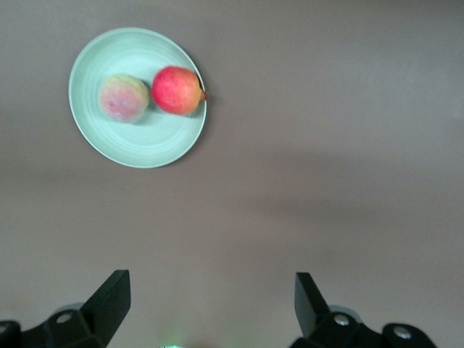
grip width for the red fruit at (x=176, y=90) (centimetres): 7.6
